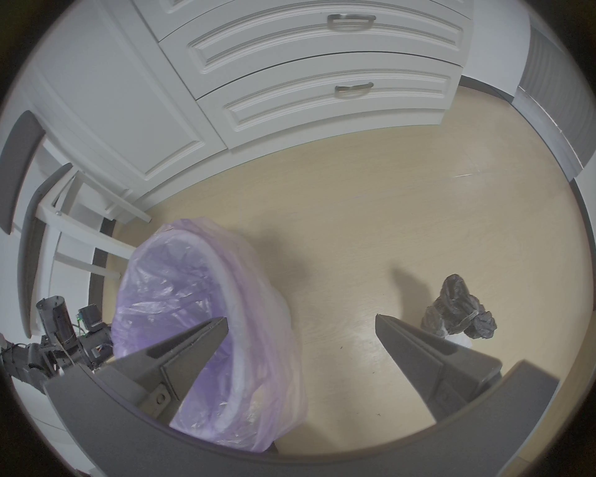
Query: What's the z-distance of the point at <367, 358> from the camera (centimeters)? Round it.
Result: 26 centimeters
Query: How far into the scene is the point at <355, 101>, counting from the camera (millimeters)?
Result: 356 millimeters
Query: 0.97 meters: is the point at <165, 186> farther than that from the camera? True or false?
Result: False
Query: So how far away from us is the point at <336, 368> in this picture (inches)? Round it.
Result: 10 inches
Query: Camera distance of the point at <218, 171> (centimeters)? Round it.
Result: 53 centimeters
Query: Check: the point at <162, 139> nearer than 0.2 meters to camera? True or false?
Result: False
